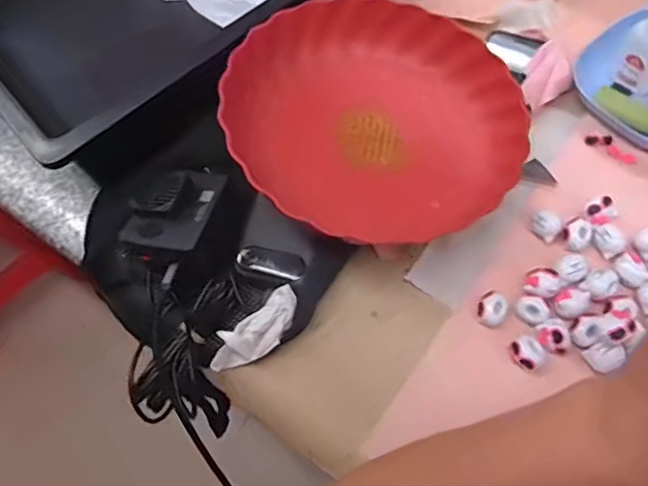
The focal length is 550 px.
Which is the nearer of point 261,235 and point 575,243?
point 575,243

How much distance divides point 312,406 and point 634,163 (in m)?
0.333

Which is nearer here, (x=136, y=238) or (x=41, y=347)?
(x=136, y=238)

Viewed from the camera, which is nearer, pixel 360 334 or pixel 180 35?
pixel 360 334

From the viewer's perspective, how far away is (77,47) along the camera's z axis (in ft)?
1.938

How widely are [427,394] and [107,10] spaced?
515 millimetres

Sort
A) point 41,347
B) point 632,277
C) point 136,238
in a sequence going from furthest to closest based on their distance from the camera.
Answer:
point 41,347
point 136,238
point 632,277

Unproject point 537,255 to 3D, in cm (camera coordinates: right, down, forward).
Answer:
(17.5, 1.0, 44.1)

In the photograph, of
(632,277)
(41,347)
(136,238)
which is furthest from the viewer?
(41,347)

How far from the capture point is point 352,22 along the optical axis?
49.8cm

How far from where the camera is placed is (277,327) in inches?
17.19

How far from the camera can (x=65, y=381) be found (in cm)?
126.1

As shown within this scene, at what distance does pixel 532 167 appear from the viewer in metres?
0.461

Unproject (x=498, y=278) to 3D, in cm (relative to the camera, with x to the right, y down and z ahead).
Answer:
(14.1, 2.9, 43.9)

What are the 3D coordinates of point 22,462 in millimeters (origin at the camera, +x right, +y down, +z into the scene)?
(-568, 416, 1091)

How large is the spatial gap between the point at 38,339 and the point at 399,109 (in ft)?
3.523

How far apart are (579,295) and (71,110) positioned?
19.48 inches

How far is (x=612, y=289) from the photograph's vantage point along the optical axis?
403mm

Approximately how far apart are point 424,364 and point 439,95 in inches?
9.28

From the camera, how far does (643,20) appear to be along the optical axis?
1.423 ft

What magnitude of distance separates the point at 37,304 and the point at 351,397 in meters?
1.062

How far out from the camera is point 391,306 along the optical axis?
0.446 metres

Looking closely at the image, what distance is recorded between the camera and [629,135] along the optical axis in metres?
0.455
